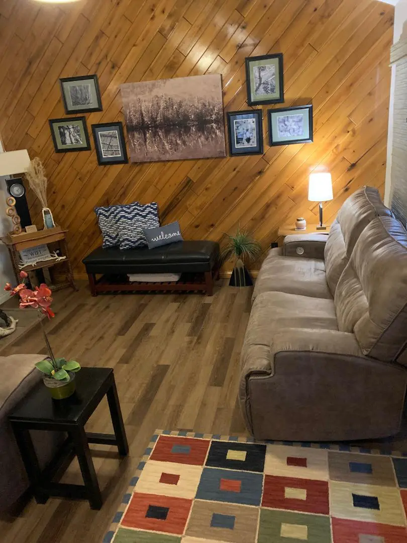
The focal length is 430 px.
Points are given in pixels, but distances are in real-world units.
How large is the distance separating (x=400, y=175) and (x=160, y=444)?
2648 mm

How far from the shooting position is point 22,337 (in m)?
3.77

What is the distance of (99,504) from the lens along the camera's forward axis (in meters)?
1.98

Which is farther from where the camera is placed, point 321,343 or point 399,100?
point 399,100

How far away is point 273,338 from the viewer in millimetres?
2150

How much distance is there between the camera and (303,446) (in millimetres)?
2219

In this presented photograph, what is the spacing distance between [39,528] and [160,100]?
12.0 ft

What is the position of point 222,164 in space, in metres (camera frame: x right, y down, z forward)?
(0.20, -1.08, 4.31)

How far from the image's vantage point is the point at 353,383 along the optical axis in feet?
6.72

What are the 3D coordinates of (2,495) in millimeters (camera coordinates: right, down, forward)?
(-892, 997, 1895)

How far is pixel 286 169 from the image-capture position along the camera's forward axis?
4184 millimetres

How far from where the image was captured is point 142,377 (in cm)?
296

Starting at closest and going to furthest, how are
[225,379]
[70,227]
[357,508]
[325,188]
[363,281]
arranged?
[357,508] < [363,281] < [225,379] < [325,188] < [70,227]

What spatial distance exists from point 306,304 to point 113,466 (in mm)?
1482

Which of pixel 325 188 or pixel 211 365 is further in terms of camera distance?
pixel 325 188

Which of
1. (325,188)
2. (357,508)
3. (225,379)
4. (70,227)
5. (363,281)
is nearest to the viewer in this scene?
(357,508)

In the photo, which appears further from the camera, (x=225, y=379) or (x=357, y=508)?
(x=225, y=379)

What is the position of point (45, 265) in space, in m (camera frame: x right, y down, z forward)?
(-1.66, -0.06, 4.50)

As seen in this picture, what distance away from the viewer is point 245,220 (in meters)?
4.44

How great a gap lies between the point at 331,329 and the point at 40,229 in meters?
3.72

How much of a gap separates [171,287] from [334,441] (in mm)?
2384

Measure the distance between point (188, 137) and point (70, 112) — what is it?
4.26 feet

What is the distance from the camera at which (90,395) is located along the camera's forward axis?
197 centimetres
